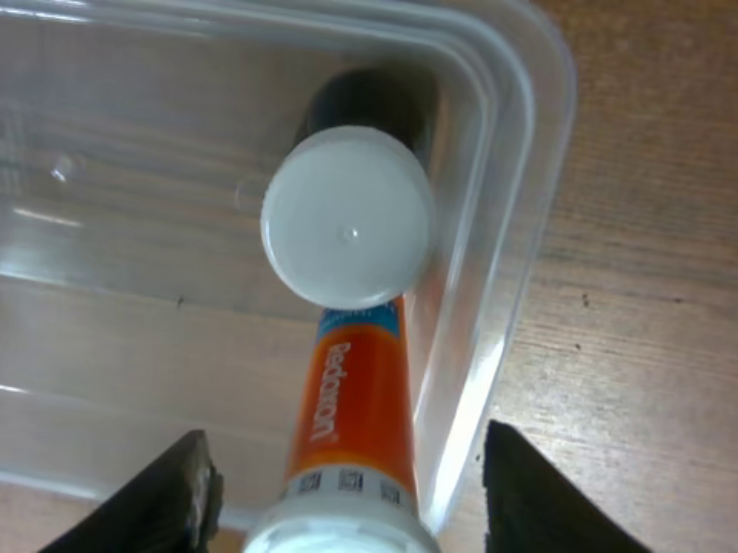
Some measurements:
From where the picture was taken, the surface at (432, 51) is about 17.7 centimetres away.
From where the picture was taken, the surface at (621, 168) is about 18.9 centimetres away.
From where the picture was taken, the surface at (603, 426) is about 23.2 centimetres away.
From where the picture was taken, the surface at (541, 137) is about 18.6 centimetres away.
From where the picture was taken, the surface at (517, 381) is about 22.6 centimetres away.
